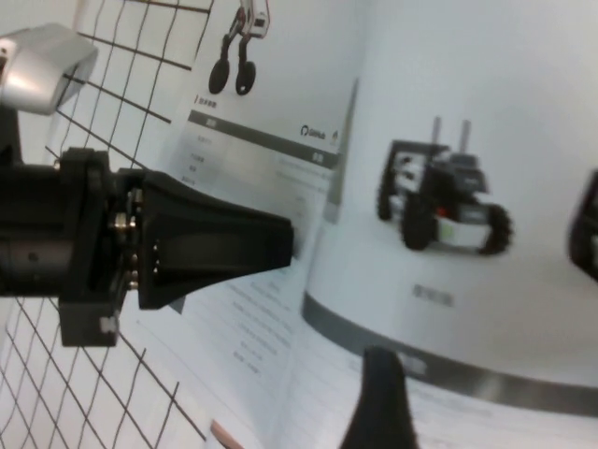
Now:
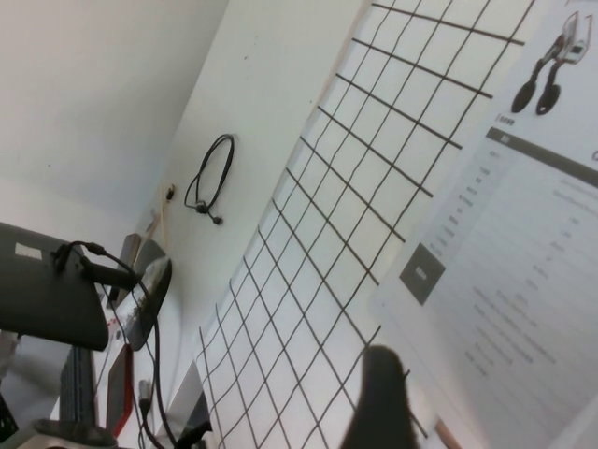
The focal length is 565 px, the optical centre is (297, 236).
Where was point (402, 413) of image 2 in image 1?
on the gripper
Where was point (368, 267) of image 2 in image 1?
hidden
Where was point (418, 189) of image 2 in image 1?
hidden
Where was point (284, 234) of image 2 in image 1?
hidden
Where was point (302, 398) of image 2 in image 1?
[92, 439]
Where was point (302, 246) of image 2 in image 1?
hidden
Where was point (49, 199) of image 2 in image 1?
out of view
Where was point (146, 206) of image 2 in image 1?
out of view
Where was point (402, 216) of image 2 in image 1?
hidden
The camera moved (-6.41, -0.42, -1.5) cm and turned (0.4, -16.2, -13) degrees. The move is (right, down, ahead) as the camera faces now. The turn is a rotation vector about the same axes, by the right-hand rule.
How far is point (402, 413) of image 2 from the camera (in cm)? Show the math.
In image 1: it moves with the camera, so can't triangulate
Depth ≈ 9.0 cm
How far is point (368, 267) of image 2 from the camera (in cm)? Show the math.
In image 1: hidden, so can't triangulate
Depth ≈ 47.1 cm
